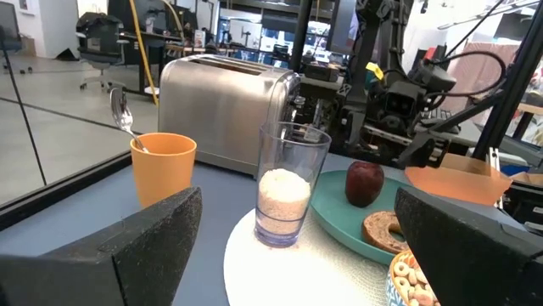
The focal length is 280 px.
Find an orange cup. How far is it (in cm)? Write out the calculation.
Position in the image: (163, 166)
Endpoints: (133, 171), (193, 164)
Apparent size = √((193 − 133)² + (171 − 164)²) = 60 px
Actual size ≈ 7.4 cm
Distance = focal length × actual size / apparent size = 280 × 7.4 / 60 = 34.5 cm
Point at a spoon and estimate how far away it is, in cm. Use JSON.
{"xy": [123, 118], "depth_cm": 33.9}
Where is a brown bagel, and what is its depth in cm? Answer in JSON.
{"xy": [379, 223], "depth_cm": 40.9}
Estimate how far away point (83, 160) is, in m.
2.19
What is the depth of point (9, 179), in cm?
179.4
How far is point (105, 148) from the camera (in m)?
2.45
